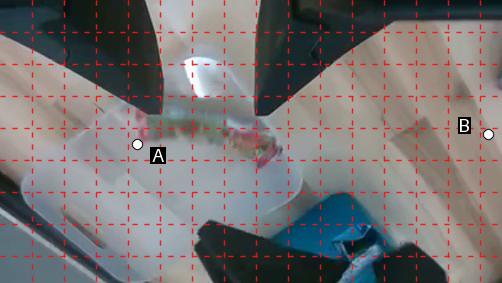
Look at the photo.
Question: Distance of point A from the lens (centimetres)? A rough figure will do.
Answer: 38 centimetres

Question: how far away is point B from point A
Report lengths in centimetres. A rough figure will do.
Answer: 35 centimetres

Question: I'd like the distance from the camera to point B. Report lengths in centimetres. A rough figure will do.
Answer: 40 centimetres

